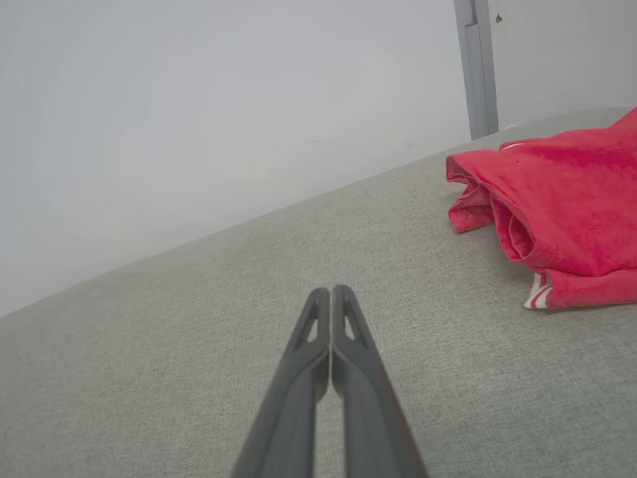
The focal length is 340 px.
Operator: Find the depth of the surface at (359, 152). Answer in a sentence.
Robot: The depth at the surface at (359, 152) is 59.1 centimeters.
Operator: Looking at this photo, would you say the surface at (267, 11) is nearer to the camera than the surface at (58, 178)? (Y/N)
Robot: Y
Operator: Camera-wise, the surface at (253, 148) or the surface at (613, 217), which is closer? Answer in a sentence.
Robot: Of the surface at (253, 148) and the surface at (613, 217), the shallower in depth is the surface at (613, 217).
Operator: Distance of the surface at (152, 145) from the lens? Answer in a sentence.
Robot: The camera sees the surface at (152, 145) at a depth of 56.3 centimeters.
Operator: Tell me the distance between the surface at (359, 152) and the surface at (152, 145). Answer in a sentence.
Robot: A straight line from the surface at (359, 152) to the surface at (152, 145) would be 34.7 centimeters long.
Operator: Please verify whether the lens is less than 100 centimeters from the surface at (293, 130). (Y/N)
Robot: Y
